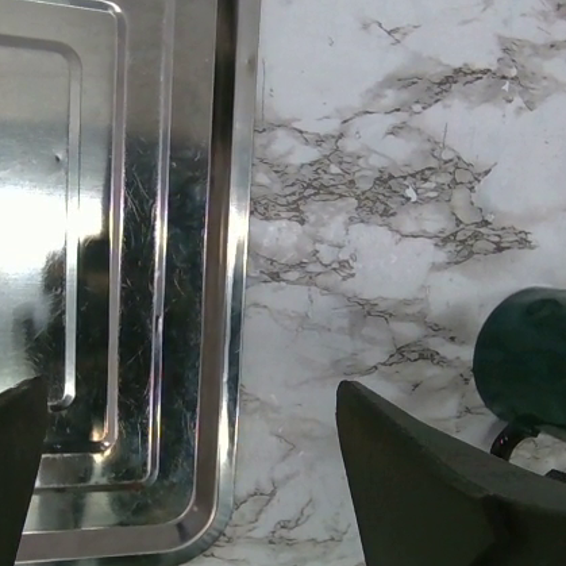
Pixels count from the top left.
Seen from the camera, to align the gripper with the dark green mug, should I move the dark green mug right or left?
Left
Suppose the picture is rotated 270 degrees counterclockwise. Is the dark green mug then in the top or bottom half?
Bottom
